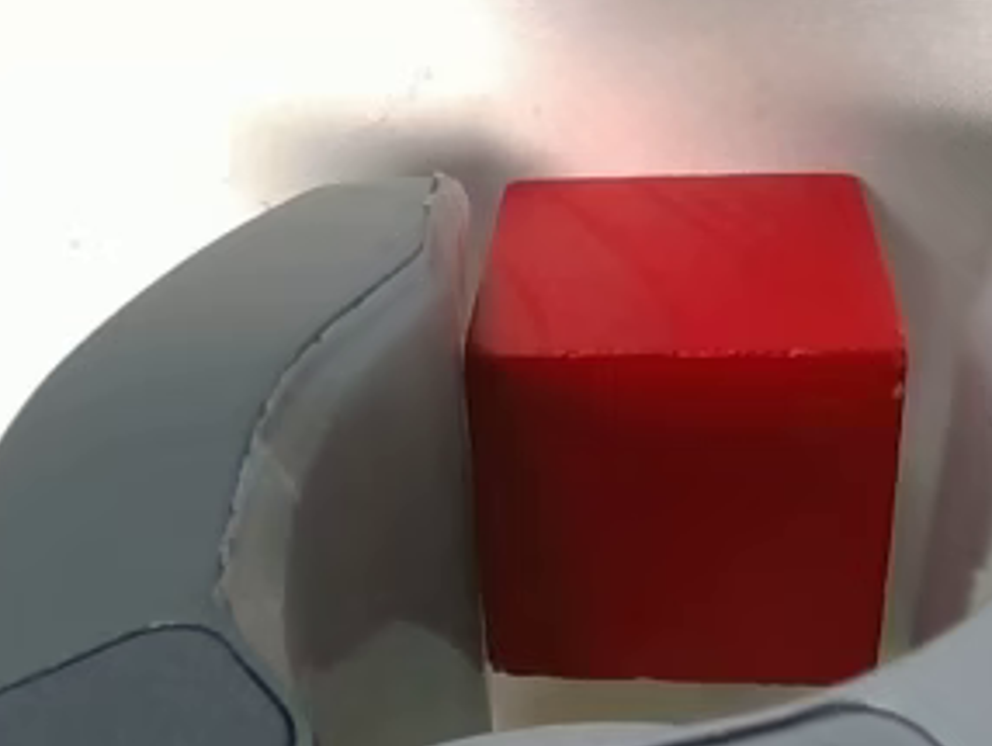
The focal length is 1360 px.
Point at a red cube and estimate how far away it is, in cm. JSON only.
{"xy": [685, 348], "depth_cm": 12.0}
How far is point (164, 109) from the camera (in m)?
0.16
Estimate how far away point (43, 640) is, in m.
0.08
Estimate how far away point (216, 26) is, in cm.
15.3
